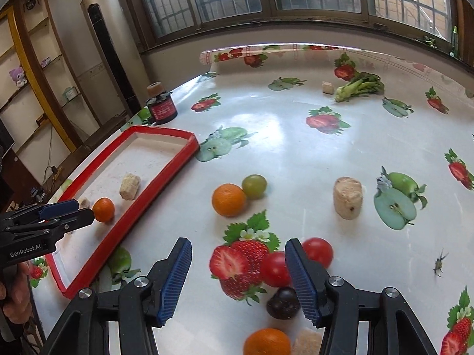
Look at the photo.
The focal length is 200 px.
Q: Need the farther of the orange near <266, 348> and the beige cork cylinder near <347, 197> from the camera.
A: the beige cork cylinder
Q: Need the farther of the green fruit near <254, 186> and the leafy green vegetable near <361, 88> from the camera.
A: the leafy green vegetable
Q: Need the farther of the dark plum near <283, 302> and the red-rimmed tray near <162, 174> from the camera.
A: the red-rimmed tray
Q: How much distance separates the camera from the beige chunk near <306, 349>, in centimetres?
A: about 10.5 cm
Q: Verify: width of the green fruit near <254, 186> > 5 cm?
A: no
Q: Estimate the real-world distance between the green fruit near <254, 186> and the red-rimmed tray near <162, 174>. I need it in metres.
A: about 0.123 m
